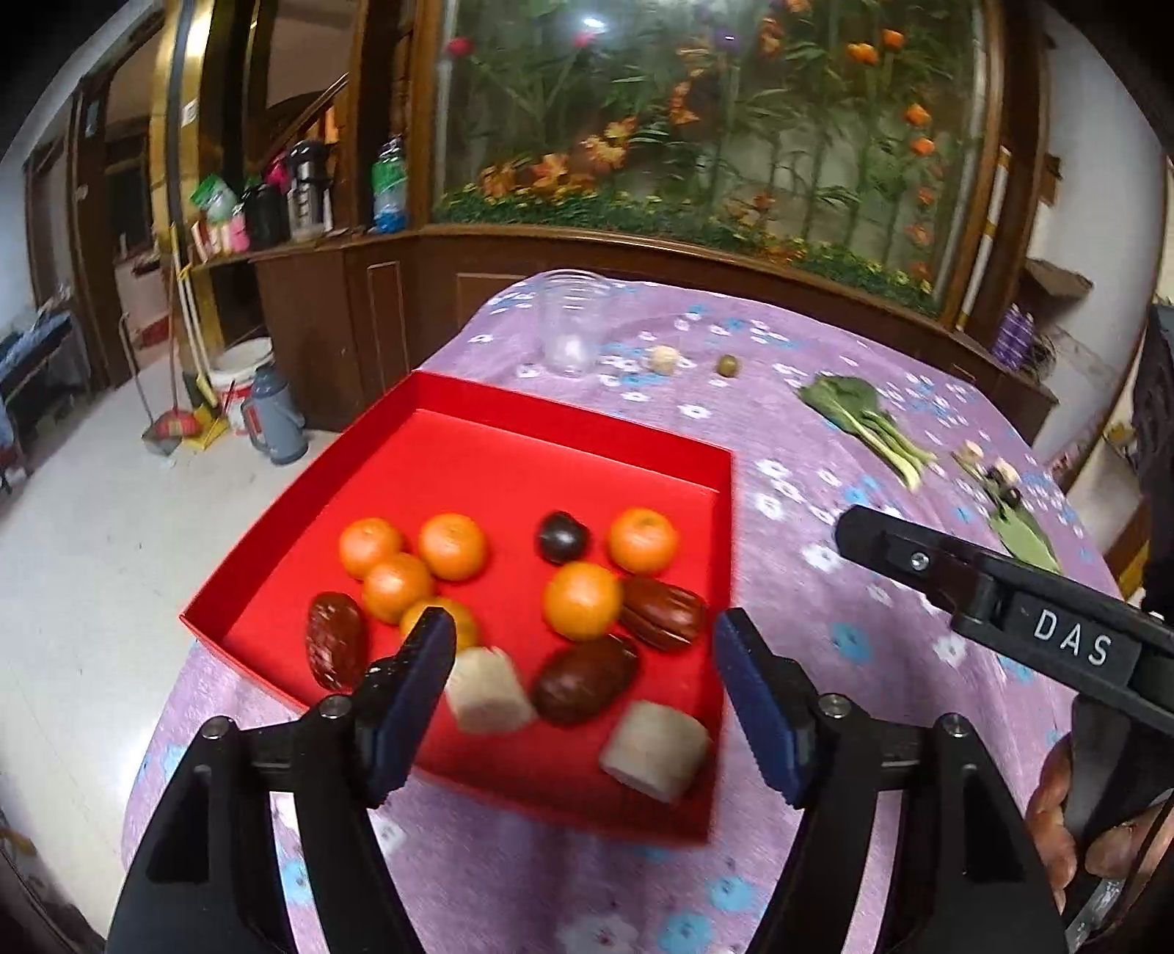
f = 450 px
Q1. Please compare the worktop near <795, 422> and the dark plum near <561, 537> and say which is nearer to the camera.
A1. The dark plum.

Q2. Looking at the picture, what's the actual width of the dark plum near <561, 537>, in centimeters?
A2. Around 2.7 centimeters.

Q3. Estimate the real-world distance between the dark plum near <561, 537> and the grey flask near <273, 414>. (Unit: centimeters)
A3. Around 151.0 centimeters.

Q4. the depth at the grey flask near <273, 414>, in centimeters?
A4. Around 126.2 centimeters.

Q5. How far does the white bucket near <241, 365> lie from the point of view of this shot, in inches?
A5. Around 51.8 inches.

